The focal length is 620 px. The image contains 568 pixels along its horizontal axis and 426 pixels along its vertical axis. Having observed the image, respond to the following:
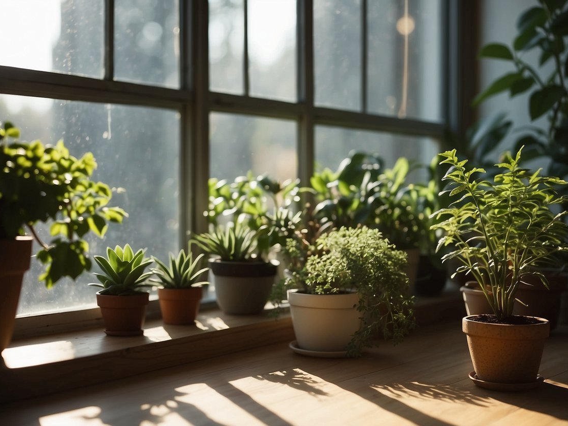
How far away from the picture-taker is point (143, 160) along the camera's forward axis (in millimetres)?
2808

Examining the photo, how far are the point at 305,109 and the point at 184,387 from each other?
1769mm

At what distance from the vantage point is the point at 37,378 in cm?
196

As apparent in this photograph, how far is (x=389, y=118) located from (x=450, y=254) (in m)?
1.71

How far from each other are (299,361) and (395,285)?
477mm

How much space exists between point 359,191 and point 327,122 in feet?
1.57

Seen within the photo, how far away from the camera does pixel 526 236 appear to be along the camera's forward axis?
2.09m

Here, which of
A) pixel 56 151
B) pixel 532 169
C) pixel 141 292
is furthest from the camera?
pixel 532 169

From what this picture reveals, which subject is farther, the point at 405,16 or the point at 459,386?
the point at 405,16

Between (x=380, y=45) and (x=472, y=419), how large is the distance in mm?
2574

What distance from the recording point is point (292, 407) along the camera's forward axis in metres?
1.87

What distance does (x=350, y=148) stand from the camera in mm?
3675

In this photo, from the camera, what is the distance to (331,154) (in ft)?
11.7

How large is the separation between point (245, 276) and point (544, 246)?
1.24 m

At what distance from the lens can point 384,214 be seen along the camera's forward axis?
323 centimetres

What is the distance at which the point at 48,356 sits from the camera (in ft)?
6.78

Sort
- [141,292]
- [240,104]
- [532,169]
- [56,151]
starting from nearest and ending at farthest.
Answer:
[56,151], [141,292], [240,104], [532,169]

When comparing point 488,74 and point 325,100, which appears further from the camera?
point 488,74

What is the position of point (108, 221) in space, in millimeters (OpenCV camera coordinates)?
(-753, 36, 2681)

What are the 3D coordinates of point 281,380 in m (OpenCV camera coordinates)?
(-0.01, 0.58, 2.16)

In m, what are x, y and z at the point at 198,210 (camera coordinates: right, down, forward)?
(-0.40, -0.01, 2.92)

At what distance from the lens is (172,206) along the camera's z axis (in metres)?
2.92

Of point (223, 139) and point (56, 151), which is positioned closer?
point (56, 151)
